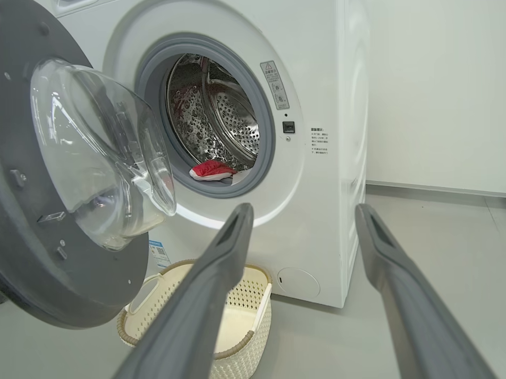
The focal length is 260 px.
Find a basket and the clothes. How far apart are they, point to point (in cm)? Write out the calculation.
Basket: at (241, 315), depth ≈ 64.5 cm
Clothes: at (212, 170), depth ≈ 62.5 cm
Gap across the image ≈ 36.1 cm
Depth gap = 64.5 - 62.5 = 2.0 cm
Total distance = √(gap across the image² + depth gap²) = √(36.1² + 2.0²) = 36.2 cm
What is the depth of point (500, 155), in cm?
84.1
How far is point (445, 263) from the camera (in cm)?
74.2
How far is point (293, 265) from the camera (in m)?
0.590
